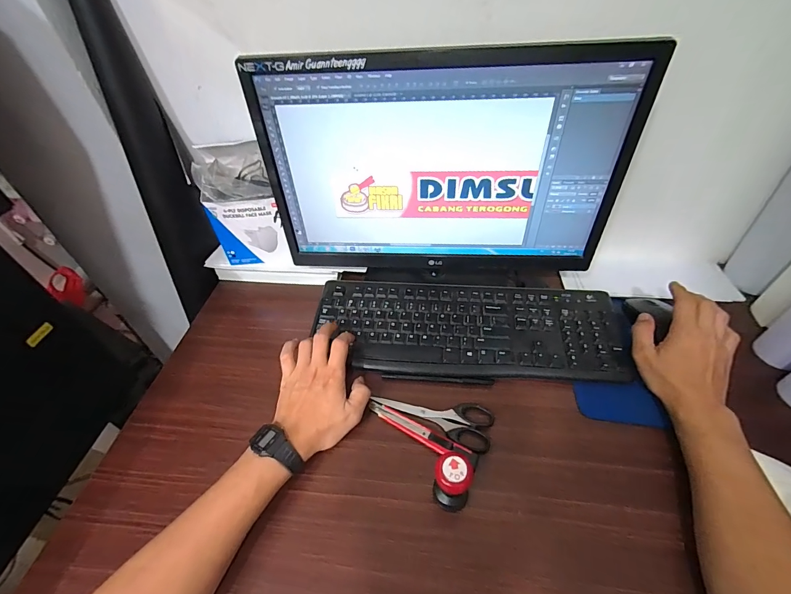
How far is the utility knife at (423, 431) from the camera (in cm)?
42.2
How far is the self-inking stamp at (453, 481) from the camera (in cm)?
35.1
